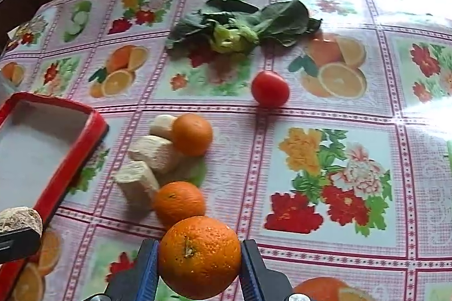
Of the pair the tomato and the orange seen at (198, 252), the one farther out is the tomato.
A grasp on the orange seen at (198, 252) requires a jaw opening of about 32 millimeters.
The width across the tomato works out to 34 millimeters.
